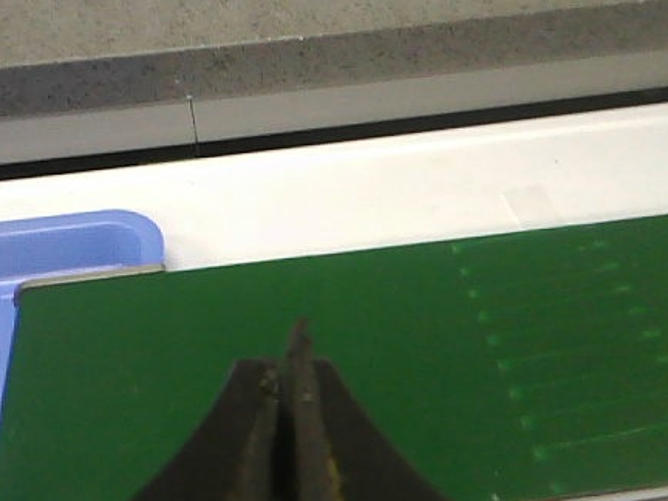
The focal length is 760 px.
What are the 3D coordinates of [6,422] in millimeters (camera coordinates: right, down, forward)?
(-148, 78, 338)

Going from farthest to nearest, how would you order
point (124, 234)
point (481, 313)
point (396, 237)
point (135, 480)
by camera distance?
point (396, 237) → point (124, 234) → point (481, 313) → point (135, 480)

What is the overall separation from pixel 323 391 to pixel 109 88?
463mm

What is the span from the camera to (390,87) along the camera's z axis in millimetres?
566

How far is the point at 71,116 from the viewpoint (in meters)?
0.538

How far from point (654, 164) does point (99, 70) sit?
0.396 metres

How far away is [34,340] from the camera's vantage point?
0.369 m

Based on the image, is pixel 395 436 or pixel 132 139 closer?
pixel 395 436

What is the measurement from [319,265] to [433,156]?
8.05 inches

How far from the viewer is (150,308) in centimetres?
38.4

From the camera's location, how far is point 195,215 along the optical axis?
1.744ft

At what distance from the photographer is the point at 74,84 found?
20.14 inches

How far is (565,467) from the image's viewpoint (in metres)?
0.328

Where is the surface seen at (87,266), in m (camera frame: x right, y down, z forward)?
(-0.163, 0.011, 0.492)

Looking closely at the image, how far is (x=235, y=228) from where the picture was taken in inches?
20.57

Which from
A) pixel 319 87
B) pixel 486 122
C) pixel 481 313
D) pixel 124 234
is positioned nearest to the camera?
pixel 481 313

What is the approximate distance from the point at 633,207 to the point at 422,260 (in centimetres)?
20.0

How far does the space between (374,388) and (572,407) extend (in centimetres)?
8.7

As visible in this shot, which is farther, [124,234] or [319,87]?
[319,87]

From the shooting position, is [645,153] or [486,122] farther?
[486,122]

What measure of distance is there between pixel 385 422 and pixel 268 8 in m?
0.331

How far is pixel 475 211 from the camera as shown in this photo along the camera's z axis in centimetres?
53.2

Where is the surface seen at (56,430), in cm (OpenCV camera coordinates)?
(-12.4, 8.1, 33.5)
